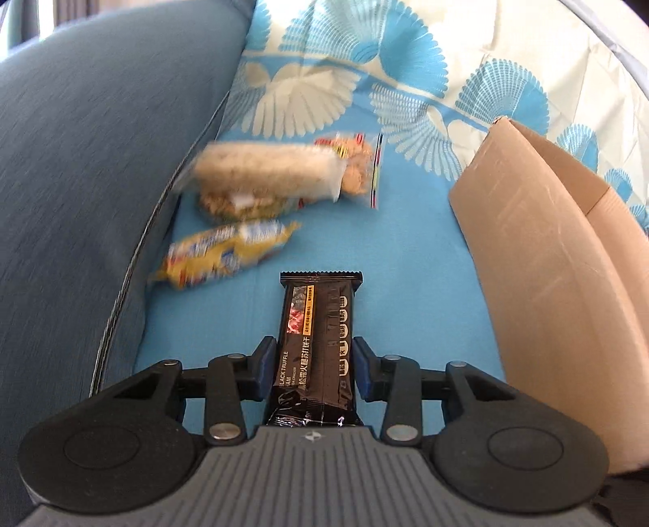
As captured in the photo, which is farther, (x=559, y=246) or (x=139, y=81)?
(x=559, y=246)

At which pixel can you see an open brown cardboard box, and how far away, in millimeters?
[547,264], 186 millimeters

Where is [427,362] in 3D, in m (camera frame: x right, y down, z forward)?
(0.084, 0.068, 0.209)

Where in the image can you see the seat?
(405, 264)

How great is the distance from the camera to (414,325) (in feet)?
0.741

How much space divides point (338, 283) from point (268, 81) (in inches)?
13.01

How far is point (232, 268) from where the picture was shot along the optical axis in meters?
0.212

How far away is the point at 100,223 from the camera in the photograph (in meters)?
0.116

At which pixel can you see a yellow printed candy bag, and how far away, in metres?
(225,253), 0.205 metres

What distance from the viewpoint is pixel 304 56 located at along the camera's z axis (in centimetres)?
33.4

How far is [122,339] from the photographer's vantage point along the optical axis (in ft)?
0.478

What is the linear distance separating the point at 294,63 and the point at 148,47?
0.249m

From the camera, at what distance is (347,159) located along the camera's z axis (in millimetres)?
268

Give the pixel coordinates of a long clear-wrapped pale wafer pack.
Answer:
(264,172)

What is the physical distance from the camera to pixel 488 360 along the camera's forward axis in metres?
0.220

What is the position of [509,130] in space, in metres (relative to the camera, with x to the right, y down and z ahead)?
(0.193, -0.140, 0.231)

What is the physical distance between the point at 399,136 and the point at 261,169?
274 mm

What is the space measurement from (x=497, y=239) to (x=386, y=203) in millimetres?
121

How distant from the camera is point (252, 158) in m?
0.213

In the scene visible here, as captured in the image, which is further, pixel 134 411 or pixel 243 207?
pixel 243 207

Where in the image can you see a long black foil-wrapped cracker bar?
(316, 345)

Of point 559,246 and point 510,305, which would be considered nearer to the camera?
point 559,246

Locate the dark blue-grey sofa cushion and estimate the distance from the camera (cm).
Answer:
(89, 161), 10.0 cm
